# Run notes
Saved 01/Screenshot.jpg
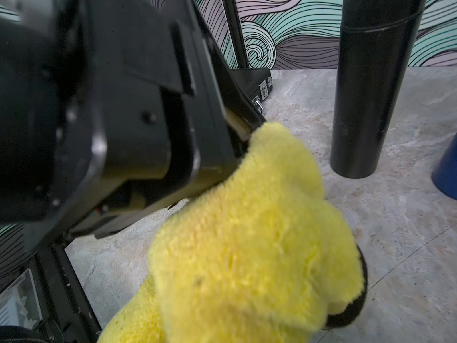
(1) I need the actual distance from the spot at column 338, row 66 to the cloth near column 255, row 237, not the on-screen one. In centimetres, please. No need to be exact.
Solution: 26
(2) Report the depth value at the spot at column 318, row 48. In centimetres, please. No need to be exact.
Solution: 56
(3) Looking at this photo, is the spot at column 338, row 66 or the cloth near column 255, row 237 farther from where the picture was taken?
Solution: spot at column 338, row 66
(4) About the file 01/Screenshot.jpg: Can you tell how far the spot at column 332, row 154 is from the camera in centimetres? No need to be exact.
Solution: 32
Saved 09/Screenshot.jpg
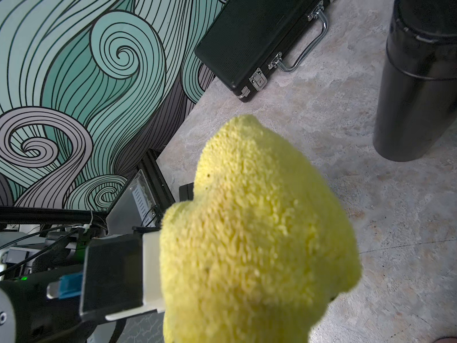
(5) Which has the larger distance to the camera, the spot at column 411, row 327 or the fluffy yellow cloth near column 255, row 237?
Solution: spot at column 411, row 327
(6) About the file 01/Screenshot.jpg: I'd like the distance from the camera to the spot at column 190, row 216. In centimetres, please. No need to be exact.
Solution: 6
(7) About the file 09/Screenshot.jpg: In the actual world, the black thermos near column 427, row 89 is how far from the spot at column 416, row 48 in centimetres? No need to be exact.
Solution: 4
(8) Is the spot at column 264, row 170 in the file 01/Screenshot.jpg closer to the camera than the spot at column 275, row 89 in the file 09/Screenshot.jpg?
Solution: Yep
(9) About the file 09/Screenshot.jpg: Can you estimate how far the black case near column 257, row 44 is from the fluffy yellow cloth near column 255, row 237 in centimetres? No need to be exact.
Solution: 41
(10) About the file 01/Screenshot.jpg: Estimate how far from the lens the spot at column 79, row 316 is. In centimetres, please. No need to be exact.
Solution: 28
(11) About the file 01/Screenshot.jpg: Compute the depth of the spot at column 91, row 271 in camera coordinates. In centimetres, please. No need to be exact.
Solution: 34
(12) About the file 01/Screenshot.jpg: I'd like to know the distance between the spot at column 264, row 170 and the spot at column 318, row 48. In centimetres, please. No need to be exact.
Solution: 65
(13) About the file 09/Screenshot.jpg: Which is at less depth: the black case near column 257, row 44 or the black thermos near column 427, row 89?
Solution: black thermos
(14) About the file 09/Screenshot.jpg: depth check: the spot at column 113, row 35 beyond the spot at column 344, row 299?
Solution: Yep
